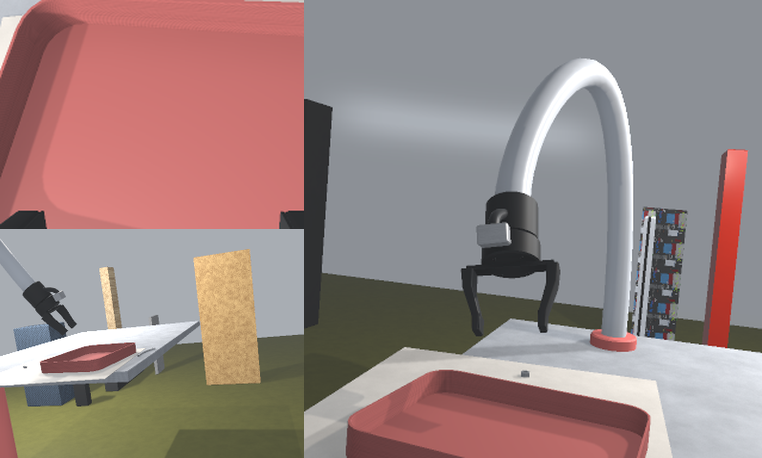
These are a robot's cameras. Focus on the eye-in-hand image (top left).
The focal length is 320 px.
Operator: Check if pixel 152,40 is closer to camera than the tray @ 212,164. Reply YES or NO.
Robot: NO.
Operator: Check if pixel 265,122 is closer to camera than pixel 82,148. Reply YES or NO.
Robot: YES.
Operator: Quick one: depth of pixel 144,147 (cm)?
Robot: 22.5
